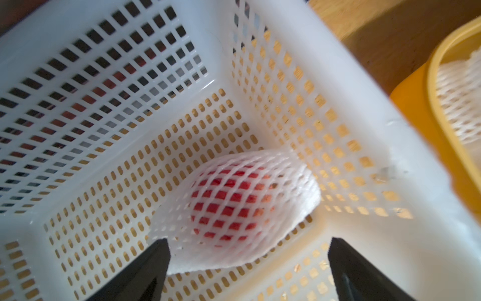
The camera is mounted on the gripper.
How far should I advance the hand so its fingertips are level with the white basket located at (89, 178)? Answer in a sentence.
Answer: The gripper's remaining advance to be level with the white basket located at (89, 178) is 92 millimeters.
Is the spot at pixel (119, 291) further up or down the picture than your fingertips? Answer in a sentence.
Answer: The spot at pixel (119, 291) is further down in the picture.
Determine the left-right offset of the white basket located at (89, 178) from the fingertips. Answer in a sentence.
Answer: Compared with the fingertips, the white basket located at (89, 178) sits off to the side by 174 millimeters to the left.
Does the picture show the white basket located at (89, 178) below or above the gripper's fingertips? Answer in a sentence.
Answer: In the picture, the white basket located at (89, 178) is above the gripper's fingertips.
